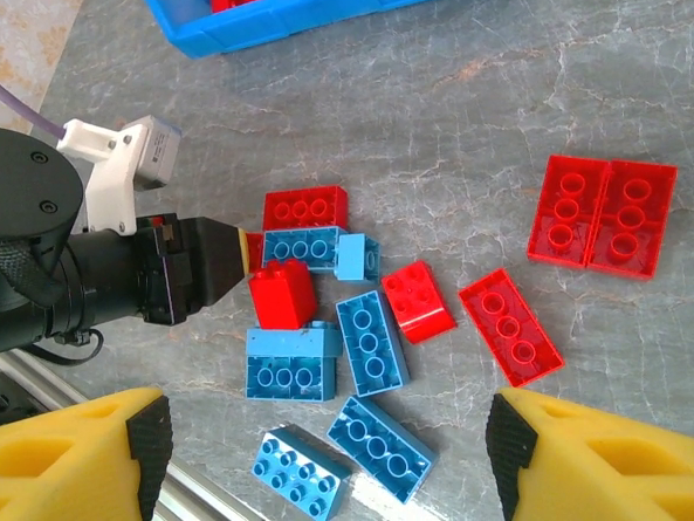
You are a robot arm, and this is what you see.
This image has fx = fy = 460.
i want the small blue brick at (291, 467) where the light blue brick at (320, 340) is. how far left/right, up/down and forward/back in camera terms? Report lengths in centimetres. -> right: 1.9, up: 8.8, back: 0.2
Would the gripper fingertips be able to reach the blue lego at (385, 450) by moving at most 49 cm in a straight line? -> Yes
